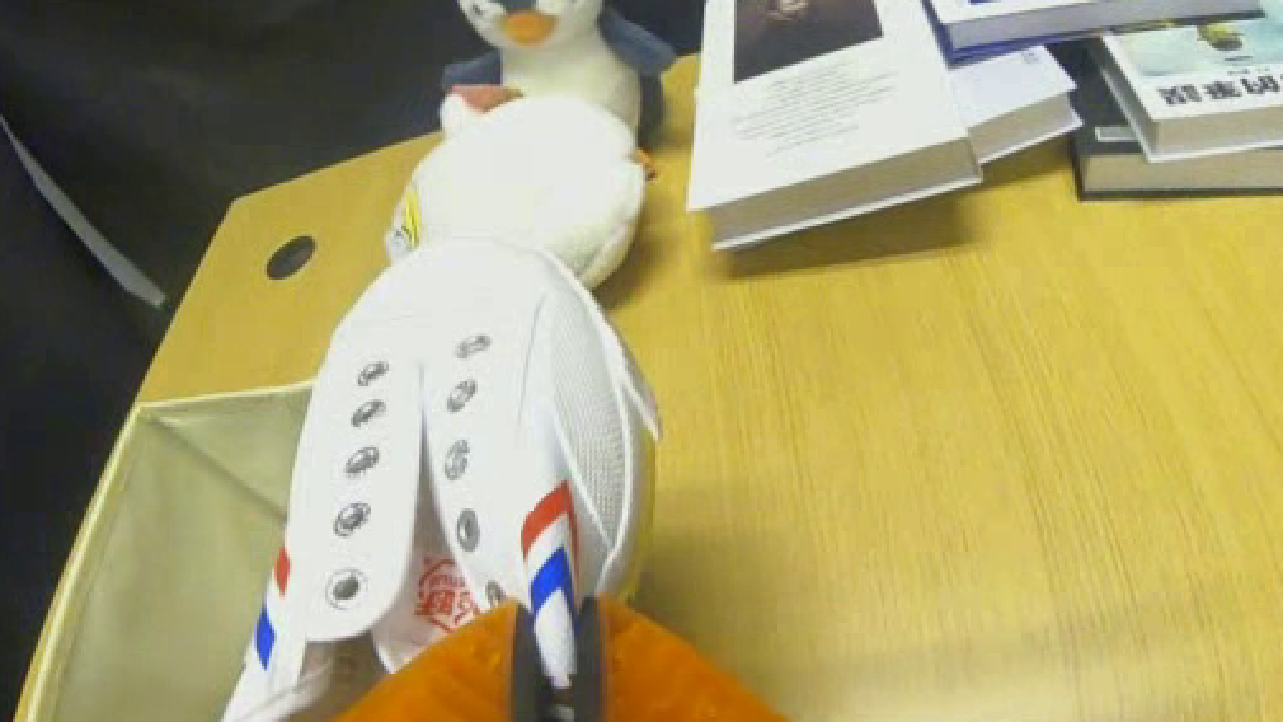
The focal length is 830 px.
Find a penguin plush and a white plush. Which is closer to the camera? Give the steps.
Penguin plush: at (585, 52), depth ~ 58.1 cm
White plush: at (527, 179), depth ~ 51.4 cm
Compare the depths: 51.4 < 58.1
Closer: white plush
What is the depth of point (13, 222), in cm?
90.3
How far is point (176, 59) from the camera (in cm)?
85.6
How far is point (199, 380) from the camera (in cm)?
69.2
